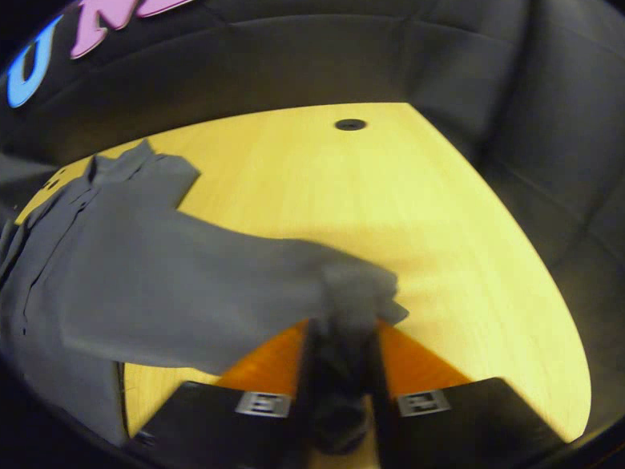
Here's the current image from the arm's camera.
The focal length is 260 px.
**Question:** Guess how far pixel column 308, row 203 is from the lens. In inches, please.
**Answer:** The depth is 9.8 in.

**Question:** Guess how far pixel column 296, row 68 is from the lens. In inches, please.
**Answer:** The depth is 15.2 in.

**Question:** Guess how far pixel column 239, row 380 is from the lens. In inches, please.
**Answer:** The depth is 3.2 in.

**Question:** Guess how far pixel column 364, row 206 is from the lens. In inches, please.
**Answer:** The depth is 9.2 in.

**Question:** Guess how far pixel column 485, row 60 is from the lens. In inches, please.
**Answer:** The depth is 11.3 in.

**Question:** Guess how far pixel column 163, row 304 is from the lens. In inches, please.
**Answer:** The depth is 6.7 in.

